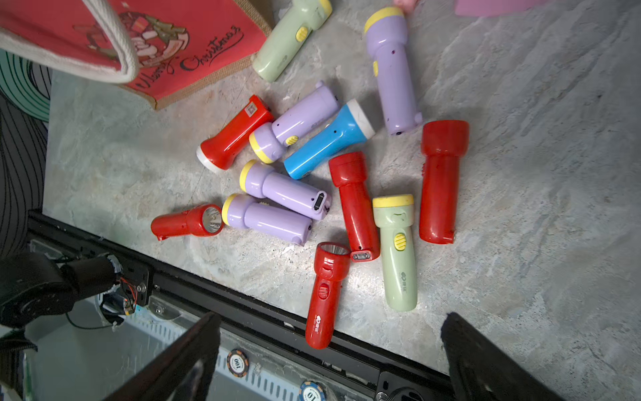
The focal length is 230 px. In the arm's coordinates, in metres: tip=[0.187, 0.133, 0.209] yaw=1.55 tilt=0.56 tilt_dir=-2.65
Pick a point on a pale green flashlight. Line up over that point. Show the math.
Pale green flashlight: at (392, 208)
Where the gripper would land: (371, 247)
Gap right in the picture ≈ 0.023 m
Gap up in the picture ≈ 0.042 m
Picture right, in the arm's axes = (cos(yaw), sin(yaw)) = (cos(1.55), sin(1.55)) = (0.021, 1.000)
Picture up, in the arm's axes = (-sin(yaw), cos(yaw)) = (-1.000, 0.021)
Move = gap right * picture right + gap up * picture up = 0.023 * (0.021, 1.000) + 0.042 * (-1.000, 0.021) = (-0.042, 0.024) m
Target = tip + move = (0.187, 0.133) + (-0.042, 0.024) = (0.145, 0.157) m
Distance to move = sqrt((-0.042)^2 + 0.024^2) = 0.048 m
Lined up before moving (within 0.02 m)? 0.048 >= 0.02, so no
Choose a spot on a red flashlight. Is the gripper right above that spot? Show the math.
Red flashlight: at (446, 135)
Where the gripper would land: (371, 247)
Gap right in the picture ≈ 0.076 m
Gap up in the picture ≈ 0.112 m
Picture right, in the arm's axes = (cos(yaw), sin(yaw)) = (cos(1.55), sin(1.55)) = (0.021, 1.000)
Picture up, in the arm's axes = (-sin(yaw), cos(yaw)) = (-1.000, 0.021)
Move = gap right * picture right + gap up * picture up = 0.076 * (0.021, 1.000) + 0.112 * (-1.000, 0.021) = (-0.110, 0.078) m
Target = tip + move = (0.187, 0.133) + (-0.110, 0.078) = (0.077, 0.211) m
Distance to move = sqrt((-0.110)^2 + 0.078^2) = 0.135 m
Lined up (within 0.02 m)? 0.135 >= 0.02, so no
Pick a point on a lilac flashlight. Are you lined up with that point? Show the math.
Lilac flashlight: at (263, 182)
Where the gripper would land: (371, 247)
Gap right in the picture ≈ -0.140 m
Gap up in the picture ≈ 0.072 m
Picture right, in the arm's axes = (cos(yaw), sin(yaw)) = (cos(1.55), sin(1.55)) = (0.021, 1.000)
Picture up, in the arm's axes = (-sin(yaw), cos(yaw)) = (-1.000, 0.021)
Move = gap right * picture right + gap up * picture up = -0.140 * (0.021, 1.000) + 0.072 * (-1.000, 0.021) = (-0.075, -0.138) m
Target = tip + move = (0.187, 0.133) + (-0.075, -0.138) = (0.112, -0.005) m
Distance to move = sqrt((-0.075)^2 + (-0.138)^2) = 0.157 m
Lined up (within 0.02 m)? 0.157 >= 0.02, so no
